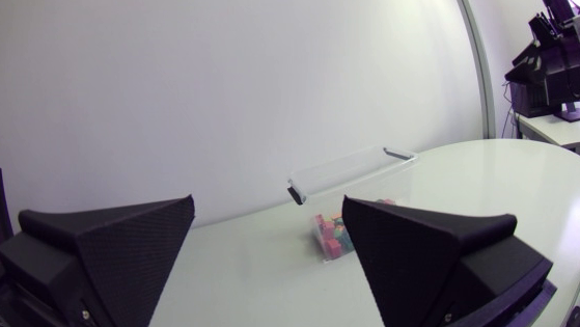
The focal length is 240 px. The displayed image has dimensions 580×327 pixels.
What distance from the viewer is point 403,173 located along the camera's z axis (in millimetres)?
473

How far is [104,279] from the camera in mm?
41

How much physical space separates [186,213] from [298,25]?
0.834 meters

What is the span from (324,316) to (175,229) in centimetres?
37.7

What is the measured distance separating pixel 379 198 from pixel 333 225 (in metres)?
0.112

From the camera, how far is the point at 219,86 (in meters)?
0.723

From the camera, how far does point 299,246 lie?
0.580 metres

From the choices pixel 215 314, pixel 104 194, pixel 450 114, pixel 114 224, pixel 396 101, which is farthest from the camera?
pixel 450 114

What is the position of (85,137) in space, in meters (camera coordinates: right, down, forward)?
(-0.752, -0.078, 0.624)

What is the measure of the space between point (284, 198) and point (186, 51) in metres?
0.631

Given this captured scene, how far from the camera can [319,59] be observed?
0.787m

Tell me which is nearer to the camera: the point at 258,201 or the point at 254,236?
the point at 254,236

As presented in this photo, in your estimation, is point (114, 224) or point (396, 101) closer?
point (114, 224)

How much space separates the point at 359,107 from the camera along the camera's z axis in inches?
33.98

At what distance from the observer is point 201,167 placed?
2.509 feet

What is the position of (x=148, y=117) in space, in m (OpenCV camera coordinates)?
(-0.476, -0.148, 0.682)

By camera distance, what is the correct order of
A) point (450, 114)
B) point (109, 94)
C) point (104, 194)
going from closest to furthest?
point (109, 94) → point (104, 194) → point (450, 114)

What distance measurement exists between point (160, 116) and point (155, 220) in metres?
0.757

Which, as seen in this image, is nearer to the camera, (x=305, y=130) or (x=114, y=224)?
(x=114, y=224)

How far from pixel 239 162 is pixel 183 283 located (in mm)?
442

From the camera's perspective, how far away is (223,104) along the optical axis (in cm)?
73.9

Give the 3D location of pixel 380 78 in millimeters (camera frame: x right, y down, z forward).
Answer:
(374, -335, 863)

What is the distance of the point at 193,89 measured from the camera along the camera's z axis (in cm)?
70.3
